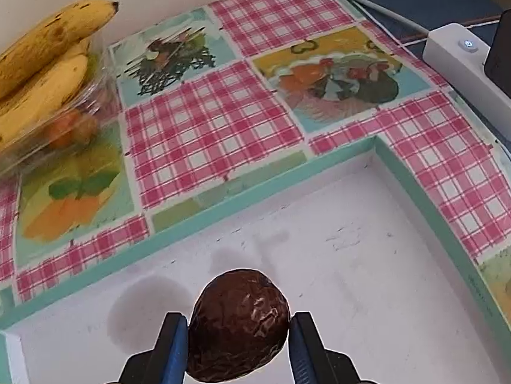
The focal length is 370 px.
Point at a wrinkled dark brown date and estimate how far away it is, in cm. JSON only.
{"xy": [239, 327], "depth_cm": 10.9}
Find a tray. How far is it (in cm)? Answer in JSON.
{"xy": [404, 177], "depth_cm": 19.7}
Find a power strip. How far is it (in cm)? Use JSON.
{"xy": [485, 81], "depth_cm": 21.7}
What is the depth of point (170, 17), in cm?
36.9
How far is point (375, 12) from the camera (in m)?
0.308
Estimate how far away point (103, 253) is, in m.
0.244
